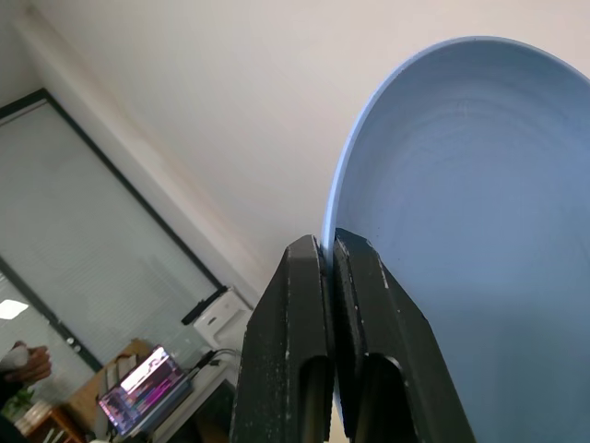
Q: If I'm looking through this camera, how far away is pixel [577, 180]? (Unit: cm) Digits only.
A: 16.0
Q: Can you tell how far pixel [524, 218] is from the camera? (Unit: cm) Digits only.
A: 15.2
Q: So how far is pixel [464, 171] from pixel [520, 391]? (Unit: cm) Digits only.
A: 8.4
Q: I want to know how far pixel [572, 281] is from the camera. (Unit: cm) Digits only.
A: 14.9
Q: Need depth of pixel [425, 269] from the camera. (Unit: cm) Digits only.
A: 13.0
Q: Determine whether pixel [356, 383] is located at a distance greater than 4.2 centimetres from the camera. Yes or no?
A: yes
